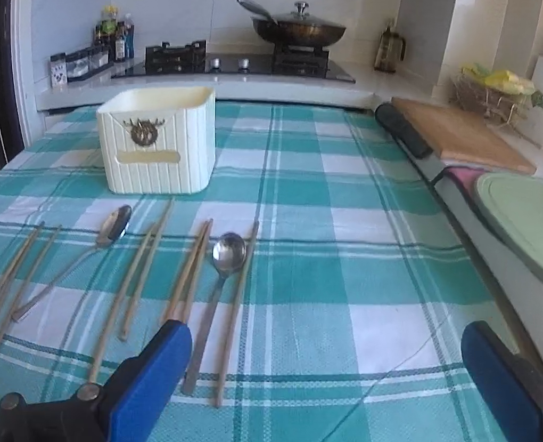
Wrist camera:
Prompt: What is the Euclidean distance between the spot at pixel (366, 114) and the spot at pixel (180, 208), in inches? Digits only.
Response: 23.9

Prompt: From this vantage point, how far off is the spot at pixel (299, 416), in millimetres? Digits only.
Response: 215

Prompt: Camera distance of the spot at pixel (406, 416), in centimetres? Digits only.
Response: 20.7

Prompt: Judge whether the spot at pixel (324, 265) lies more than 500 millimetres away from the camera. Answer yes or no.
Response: no

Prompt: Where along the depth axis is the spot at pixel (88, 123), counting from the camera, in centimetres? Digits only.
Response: 70.4

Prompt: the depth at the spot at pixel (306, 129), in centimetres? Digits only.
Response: 68.2

